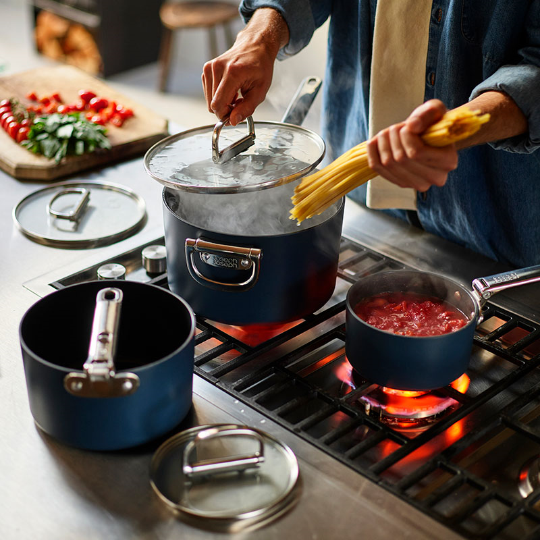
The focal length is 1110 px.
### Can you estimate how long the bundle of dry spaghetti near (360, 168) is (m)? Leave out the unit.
0.24

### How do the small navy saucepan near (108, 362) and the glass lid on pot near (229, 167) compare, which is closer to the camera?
small navy saucepan

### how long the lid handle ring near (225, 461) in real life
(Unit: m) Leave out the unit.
0.09

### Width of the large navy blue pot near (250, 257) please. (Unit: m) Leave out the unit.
0.21

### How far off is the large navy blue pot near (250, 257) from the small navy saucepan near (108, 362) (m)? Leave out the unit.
0.24

